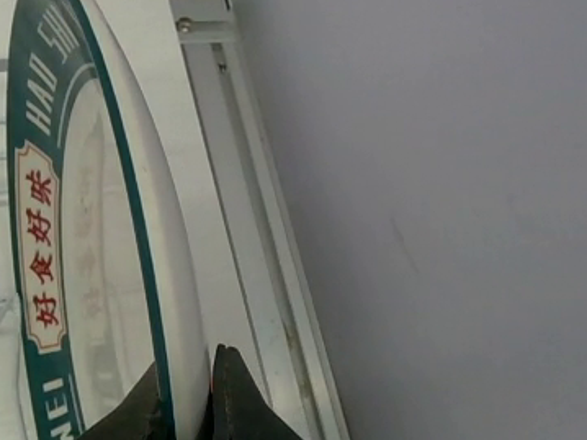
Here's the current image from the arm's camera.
> From where this photo was taken, how far away is the spot at <512, 49> (inches)? Leave out the unit.
10.9
> From where this photo was taken, how far away is the spot at <67, 380> (inches)? Leave out the unit.
9.6
> From where this photo was taken, how far away is the spot at <36, 244> (inches)? Leave out the unit.
10.1
> From where this photo was taken, how far away is the spot at <522, 167> (inches)? Leave out the unit.
10.9
> From where this photo was taken, how far away is the spot at <82, 359> (inches)? Leave out the unit.
9.3
> From where this photo was taken, how far away is the spot at <558, 349> (inches)? Leave out the unit.
10.6
